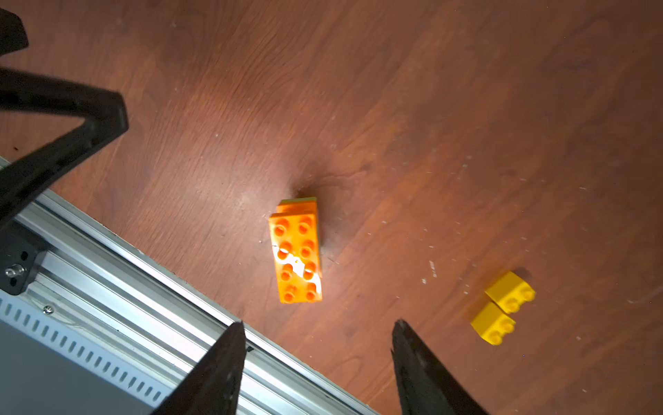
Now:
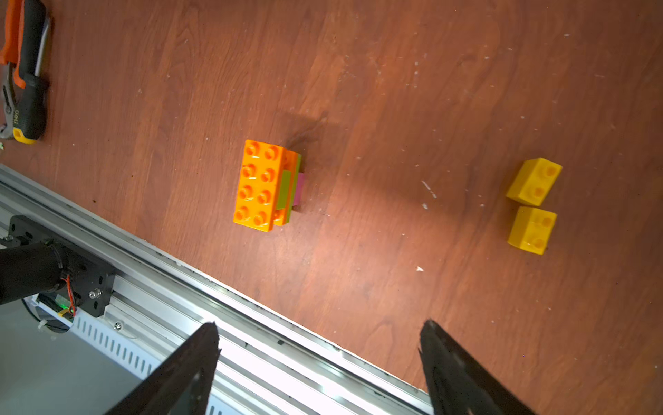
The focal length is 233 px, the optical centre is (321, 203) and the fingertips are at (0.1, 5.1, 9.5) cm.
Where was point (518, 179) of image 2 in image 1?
[499, 284]
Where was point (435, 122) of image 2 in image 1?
[461, 216]
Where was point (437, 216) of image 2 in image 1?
[430, 291]
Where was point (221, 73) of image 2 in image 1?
[257, 60]
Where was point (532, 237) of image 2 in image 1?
[494, 334]
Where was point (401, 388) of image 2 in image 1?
[352, 401]
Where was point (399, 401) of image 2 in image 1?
[348, 407]
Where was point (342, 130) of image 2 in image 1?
[378, 190]
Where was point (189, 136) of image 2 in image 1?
[191, 122]
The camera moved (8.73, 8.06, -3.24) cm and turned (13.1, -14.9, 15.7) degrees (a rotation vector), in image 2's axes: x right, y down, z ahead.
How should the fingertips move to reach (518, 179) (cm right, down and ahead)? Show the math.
In image 1: (499, 284)
Lens distortion: small
With the camera's turn undone = (499, 284) rotated by (-13.1, 14.9, -15.7) degrees = (688, 301)
Parallax in x = 688 − 518 = 170 px
Pixels from centre = 688 − 321 = 367 px
Depth = (focal length × move right − pixels from centre × move ahead) / parallax = (233 × 8.73 − 367 × (-3.24)) / 170 = (2034.09 − (-1189.08)) / 170 = 3223.17 / 170 = 19.0 cm
Right of the camera ≈ 16.2 cm
Down from the camera ≈ -1.8 cm
From the fingertips = (right, down, depth) − fingertips = (16.2, -1.8, 19.0) − (0.1, 5.1, 9.5) = (16.1, -6.9, 9.5) cm
Between the fingers? no
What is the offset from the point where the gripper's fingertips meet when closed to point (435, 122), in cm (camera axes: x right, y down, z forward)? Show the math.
In image 1: (461, 216)
Lens distortion: small
With the camera's turn undone = (461, 216) rotated by (-13.1, 14.9, -15.7) degrees = (572, 221)
Parallax in x = 572 − 435 = 137 px
Pixels from centre = 572 − 321 = 251 px
Depth = (focal length × move right − pixels from centre × move ahead) / parallax = (233 × 8.73 − 251 × (-3.24)) / 137 = (2034.09 − (-813.24)) / 137 = 2847.33 / 137 = 20.8 cm
Right of the camera ≈ 10.3 cm
Down from the camera ≈ -6.8 cm
From the fingertips = (right, down, depth) − fingertips = (10.3, -6.8, 20.8) − (0.1, 5.1, 9.5) = (10.2, -11.9, 11.3) cm
Between the fingers? no
